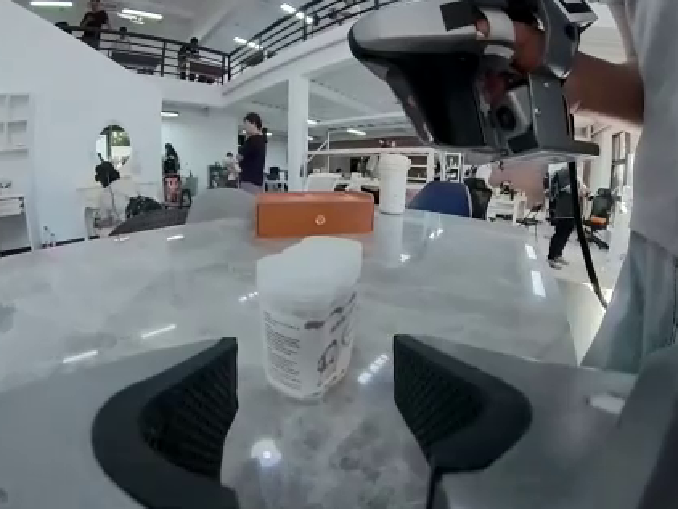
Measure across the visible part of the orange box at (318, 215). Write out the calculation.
Physical size ≈ 23.6 cm
Edge pixels: (257, 215), (373, 215)
Apparent size = 373 - 257 = 116 px
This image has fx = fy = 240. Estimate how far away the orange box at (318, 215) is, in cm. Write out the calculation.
Depth = focal length × physical size / apparent size = 240 × 23.6 / 116 = 48.8 cm
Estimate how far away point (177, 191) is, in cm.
308.8
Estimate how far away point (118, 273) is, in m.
0.28
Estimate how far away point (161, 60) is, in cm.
400.8
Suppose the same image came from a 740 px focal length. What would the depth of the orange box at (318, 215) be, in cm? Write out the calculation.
Depth = focal length × physical size / apparent size = 740 × 23.6 / 116 = 150.6 cm
